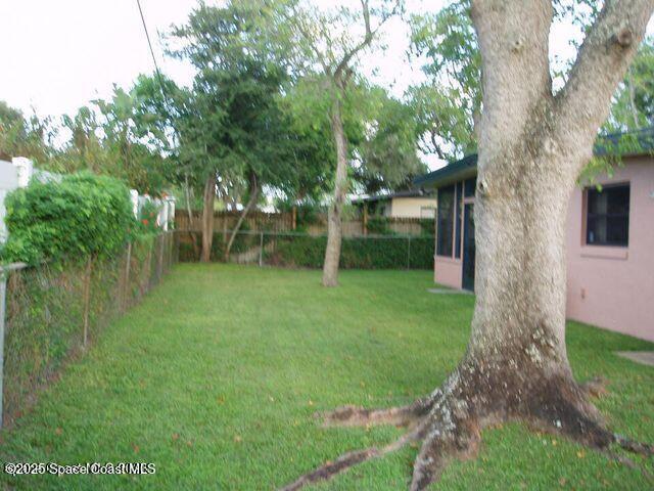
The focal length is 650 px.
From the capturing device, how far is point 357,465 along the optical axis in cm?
438

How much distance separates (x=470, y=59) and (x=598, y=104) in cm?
781

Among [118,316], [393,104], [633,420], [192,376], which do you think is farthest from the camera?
[393,104]

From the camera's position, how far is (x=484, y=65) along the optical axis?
5.37 m

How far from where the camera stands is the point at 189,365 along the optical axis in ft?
23.2

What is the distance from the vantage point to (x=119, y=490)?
3906mm

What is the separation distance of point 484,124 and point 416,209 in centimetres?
2752

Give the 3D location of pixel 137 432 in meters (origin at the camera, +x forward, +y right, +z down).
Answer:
(4.89, -1.42, 1.40)

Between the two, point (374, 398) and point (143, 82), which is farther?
point (143, 82)

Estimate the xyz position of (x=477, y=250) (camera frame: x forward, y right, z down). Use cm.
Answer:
(532, 123, 4)

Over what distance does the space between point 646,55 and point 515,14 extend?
6.96 m

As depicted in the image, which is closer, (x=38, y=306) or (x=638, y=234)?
(x=38, y=306)

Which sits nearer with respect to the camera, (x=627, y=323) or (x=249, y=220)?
(x=627, y=323)

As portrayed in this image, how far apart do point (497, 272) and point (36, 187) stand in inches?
164

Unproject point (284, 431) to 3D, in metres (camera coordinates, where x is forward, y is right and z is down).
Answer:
(5.04, -0.33, 1.43)

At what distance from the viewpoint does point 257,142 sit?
21875mm

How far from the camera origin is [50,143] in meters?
13.6

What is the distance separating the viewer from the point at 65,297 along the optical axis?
6.13 meters

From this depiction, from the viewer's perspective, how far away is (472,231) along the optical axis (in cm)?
1639

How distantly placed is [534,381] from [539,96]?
222cm

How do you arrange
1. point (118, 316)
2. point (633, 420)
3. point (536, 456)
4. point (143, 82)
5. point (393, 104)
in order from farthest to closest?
point (143, 82)
point (393, 104)
point (118, 316)
point (633, 420)
point (536, 456)

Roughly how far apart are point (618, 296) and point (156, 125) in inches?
650

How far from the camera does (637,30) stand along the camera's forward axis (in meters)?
4.88
